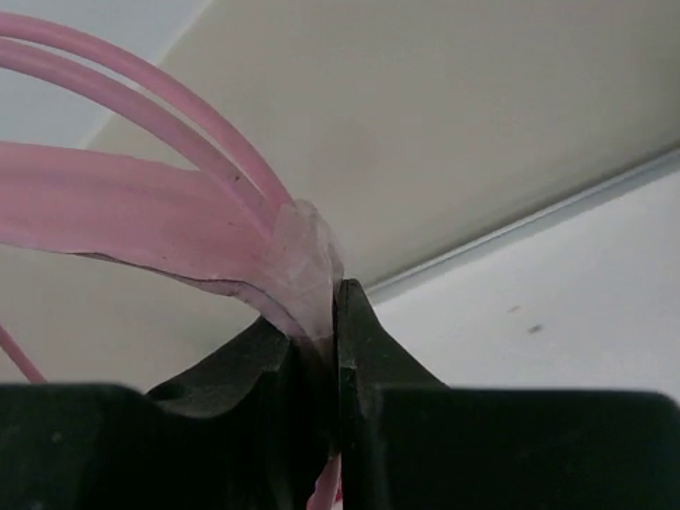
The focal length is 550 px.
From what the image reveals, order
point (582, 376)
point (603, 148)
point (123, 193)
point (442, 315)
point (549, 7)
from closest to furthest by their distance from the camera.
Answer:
1. point (123, 193)
2. point (549, 7)
3. point (582, 376)
4. point (603, 148)
5. point (442, 315)

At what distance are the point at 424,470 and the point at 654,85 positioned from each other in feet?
2.41

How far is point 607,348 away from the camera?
2.045 ft

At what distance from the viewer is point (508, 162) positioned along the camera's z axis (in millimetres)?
724

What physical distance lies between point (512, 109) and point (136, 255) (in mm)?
633

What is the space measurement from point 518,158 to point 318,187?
271 millimetres

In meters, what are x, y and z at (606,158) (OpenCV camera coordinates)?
(0.356, -0.129, 0.719)

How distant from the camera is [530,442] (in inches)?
1.28

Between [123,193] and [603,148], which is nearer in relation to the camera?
[123,193]

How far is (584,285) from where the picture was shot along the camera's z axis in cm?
68.1

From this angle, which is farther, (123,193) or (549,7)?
(549,7)

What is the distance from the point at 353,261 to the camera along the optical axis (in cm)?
88.4

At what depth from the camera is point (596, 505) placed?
0.03 metres

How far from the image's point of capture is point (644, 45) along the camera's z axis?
0.59 meters

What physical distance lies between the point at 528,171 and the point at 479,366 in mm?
270

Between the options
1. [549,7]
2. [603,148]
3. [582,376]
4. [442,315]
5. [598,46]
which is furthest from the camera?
[442,315]

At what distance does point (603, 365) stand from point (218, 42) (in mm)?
556

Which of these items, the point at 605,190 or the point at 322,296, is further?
the point at 605,190

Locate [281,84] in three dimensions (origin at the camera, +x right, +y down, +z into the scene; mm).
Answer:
(-67, -197, 624)

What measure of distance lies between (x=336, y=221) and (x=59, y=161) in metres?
0.70

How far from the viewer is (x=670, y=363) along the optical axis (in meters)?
0.57

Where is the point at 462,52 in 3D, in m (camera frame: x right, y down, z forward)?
(0.135, -0.224, 0.593)

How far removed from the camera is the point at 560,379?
643mm
